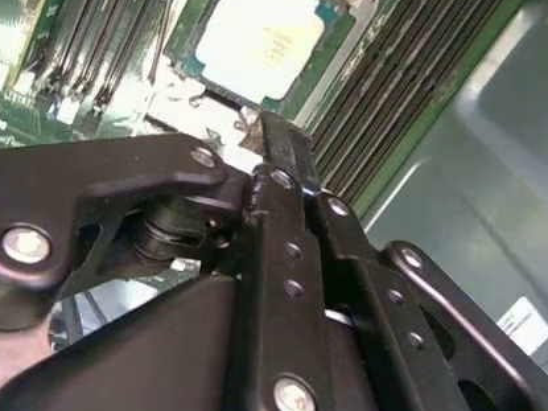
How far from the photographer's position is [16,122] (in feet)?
0.753

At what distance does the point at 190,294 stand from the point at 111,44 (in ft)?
0.543

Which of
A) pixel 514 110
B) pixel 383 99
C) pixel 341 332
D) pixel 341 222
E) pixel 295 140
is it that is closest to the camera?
pixel 341 332

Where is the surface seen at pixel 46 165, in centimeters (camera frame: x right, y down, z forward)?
(-3.7, -0.6, 8.3)

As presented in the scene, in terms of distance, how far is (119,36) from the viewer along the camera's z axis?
0.212 meters

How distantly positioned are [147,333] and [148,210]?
42 mm

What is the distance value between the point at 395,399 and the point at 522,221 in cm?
12.6

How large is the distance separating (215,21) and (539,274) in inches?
5.81

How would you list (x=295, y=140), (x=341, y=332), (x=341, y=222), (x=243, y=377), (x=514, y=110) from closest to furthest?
1. (x=243, y=377)
2. (x=341, y=332)
3. (x=341, y=222)
4. (x=295, y=140)
5. (x=514, y=110)

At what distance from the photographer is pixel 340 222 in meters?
0.126

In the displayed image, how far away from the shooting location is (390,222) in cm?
25.2

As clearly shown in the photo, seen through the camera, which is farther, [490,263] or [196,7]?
[196,7]

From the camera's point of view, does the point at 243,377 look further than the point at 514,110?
No

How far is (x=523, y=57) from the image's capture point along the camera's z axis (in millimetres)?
218

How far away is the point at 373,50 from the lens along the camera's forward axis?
227mm

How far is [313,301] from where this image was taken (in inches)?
3.25

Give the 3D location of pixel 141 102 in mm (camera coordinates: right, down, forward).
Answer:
(-59, -46, 229)

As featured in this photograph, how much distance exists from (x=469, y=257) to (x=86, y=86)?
0.168 metres

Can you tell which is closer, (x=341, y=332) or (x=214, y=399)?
(x=214, y=399)

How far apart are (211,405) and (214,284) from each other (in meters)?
0.023

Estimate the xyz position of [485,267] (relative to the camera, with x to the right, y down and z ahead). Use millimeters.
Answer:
(73, 21, 187)

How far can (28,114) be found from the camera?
0.228 metres

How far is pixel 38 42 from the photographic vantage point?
7.66 inches
